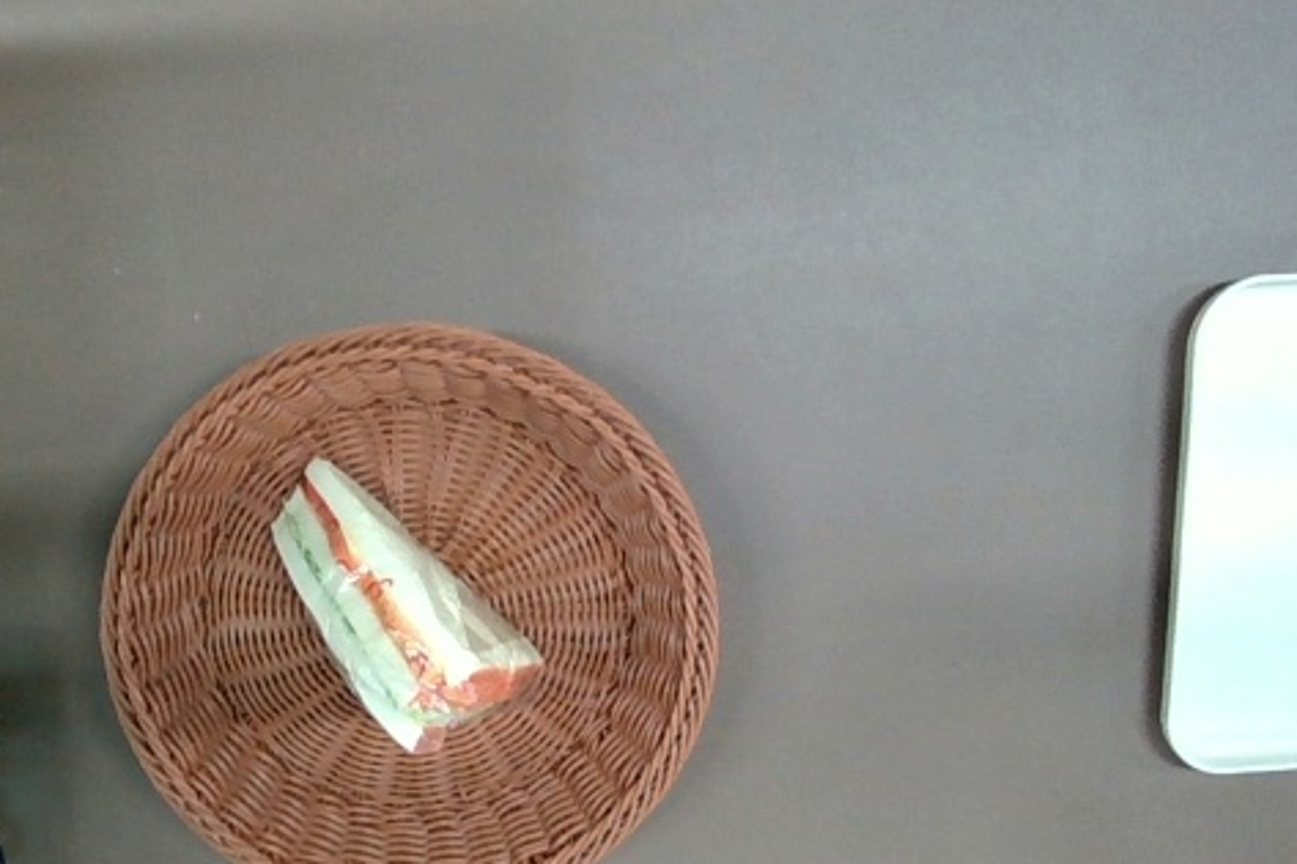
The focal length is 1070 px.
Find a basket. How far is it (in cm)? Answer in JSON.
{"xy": [497, 453], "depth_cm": 52.9}
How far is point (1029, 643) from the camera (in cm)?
57.0
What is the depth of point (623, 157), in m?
0.519
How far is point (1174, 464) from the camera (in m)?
0.553
